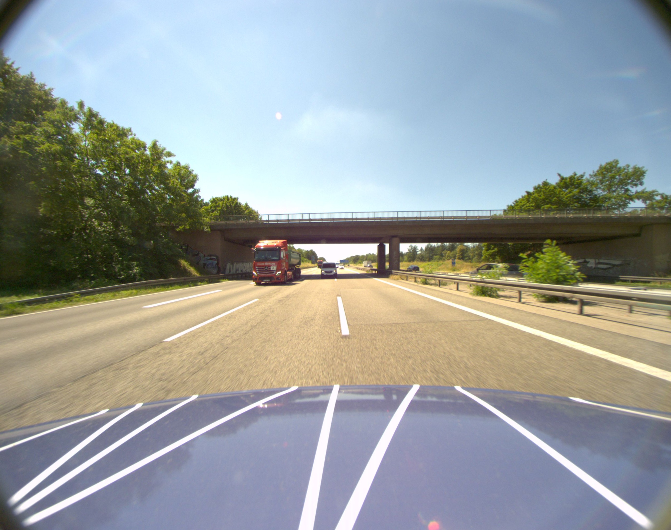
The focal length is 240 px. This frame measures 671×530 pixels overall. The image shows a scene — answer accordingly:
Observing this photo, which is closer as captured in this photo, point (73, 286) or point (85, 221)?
point (73, 286)

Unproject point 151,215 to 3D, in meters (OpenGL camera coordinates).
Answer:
(-18.03, 5.04, -22.95)

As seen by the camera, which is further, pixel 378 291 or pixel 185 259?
pixel 185 259

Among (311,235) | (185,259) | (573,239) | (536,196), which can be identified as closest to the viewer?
(185,259)

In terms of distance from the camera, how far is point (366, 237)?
93.0 feet

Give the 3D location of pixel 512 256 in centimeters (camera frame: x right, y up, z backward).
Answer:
(3912, 250, -5252)

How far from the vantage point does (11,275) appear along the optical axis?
1437 centimetres

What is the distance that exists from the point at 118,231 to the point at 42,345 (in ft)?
57.0

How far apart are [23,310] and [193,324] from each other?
8.01m

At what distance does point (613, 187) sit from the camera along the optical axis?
3914cm

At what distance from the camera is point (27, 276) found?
48.8ft

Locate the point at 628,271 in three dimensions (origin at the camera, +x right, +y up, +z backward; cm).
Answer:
(3195, -42, -2579)

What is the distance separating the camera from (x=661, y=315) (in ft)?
15.3

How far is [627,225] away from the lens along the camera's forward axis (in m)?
24.8

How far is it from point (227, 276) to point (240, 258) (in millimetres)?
8269

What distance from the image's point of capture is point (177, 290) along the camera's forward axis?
1704 centimetres

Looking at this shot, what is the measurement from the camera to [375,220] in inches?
1069

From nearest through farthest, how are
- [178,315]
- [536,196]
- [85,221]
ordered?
[178,315], [85,221], [536,196]

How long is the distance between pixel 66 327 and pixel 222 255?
75.8ft

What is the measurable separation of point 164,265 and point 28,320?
16.3 metres

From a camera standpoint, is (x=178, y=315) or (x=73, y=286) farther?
(x=73, y=286)

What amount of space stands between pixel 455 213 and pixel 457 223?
1150mm

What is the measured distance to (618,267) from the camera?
88.0ft
